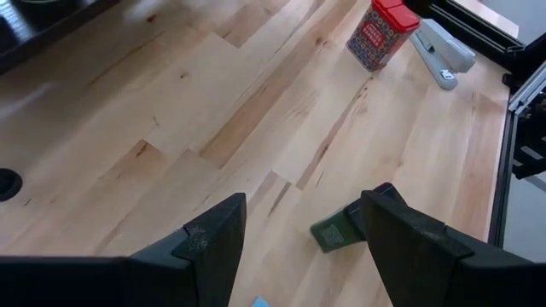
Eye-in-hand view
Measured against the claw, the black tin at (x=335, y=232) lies right.
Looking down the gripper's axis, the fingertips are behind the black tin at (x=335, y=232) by 0.11 m.
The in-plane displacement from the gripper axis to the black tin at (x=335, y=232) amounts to 0.04 m right and 0.09 m down.
